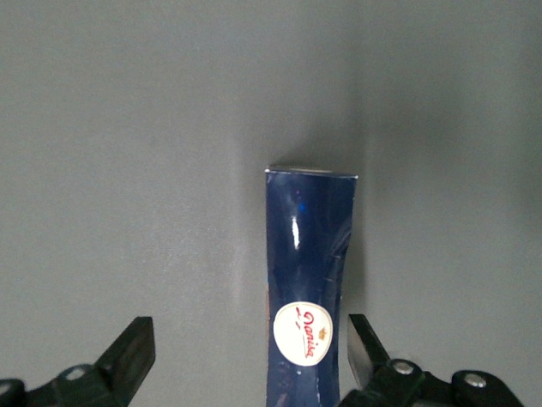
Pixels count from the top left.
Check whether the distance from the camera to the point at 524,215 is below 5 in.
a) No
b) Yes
a
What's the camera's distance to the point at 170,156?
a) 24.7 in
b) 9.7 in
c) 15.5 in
b
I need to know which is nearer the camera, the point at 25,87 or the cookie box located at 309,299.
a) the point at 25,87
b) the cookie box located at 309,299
b
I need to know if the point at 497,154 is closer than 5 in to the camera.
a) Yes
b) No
b
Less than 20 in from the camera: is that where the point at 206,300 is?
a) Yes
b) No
a
